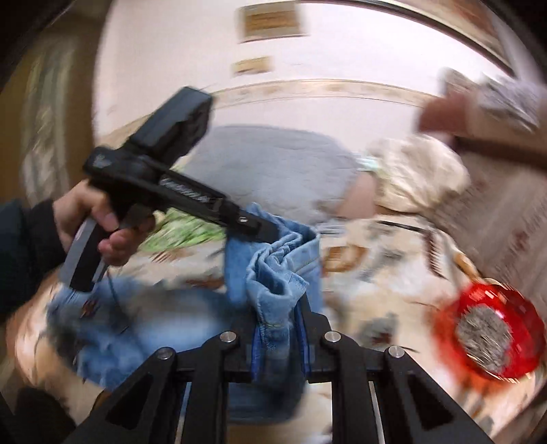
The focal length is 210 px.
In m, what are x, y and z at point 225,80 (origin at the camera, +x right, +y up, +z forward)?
(-0.252, 0.787, 0.791)

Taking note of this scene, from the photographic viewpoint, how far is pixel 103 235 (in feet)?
0.416

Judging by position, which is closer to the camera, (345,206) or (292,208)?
(292,208)

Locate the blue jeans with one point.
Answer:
(274, 270)

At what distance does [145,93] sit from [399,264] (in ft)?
4.685

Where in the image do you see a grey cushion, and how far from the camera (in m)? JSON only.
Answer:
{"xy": [274, 161], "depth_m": 0.611}

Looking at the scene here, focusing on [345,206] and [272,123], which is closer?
[345,206]

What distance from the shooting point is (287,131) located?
0.652 meters

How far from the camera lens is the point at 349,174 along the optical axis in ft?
2.129

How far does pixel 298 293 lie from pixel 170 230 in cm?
57.9

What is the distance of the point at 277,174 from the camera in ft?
1.932

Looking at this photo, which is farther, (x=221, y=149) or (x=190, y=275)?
(x=221, y=149)

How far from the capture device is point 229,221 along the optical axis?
148mm

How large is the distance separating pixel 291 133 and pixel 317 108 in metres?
0.341

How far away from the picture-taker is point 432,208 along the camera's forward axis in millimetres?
569

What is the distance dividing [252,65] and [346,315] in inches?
42.99

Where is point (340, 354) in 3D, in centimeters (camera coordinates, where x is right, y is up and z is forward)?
(2.3, -4.1, 6.6)

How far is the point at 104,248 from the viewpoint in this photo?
0.414 feet

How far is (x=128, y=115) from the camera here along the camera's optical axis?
0.863 metres
